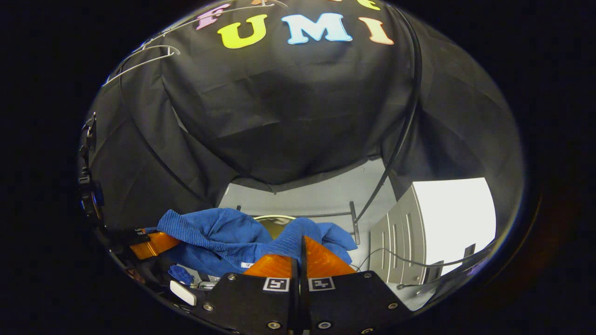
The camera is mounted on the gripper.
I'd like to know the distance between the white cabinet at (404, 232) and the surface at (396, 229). ~69 millimeters
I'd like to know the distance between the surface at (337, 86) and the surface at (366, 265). ~1177 millimeters
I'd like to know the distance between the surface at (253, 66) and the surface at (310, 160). ~813 millimeters
